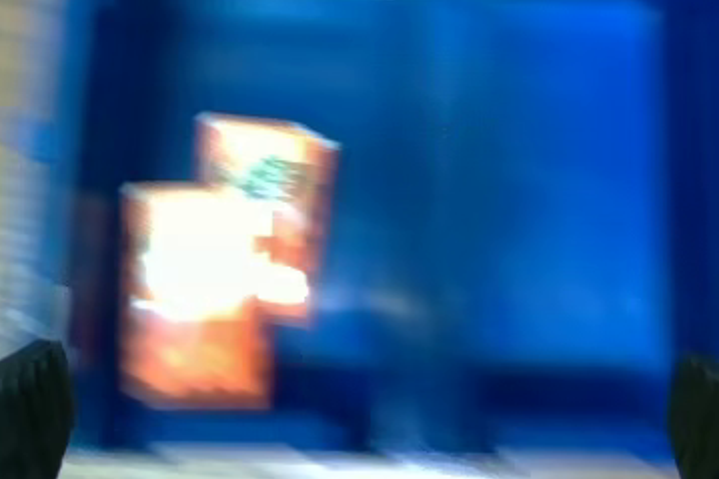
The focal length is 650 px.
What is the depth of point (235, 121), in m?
0.231
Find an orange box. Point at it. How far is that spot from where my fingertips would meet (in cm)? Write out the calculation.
Where the fingertips would meet: pixel (358, 388), depth ≈ 9.6 cm
Orange box: pixel (195, 339), depth ≈ 19.4 cm
Ahead = object depth − fingertip depth = 19.4 − 9.6 = 9.8 cm
Right of the fingertips ≈ -4.8 cm
Down from the fingertips ≈ 2.2 cm
Total distance = √(ahead² + right² + down²) = √(9.8² + (-4.8)² + 2.2²) = 11.1 cm
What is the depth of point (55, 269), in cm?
15.8
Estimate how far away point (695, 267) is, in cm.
20.9
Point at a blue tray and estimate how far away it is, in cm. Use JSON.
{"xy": [647, 67], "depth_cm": 24.4}
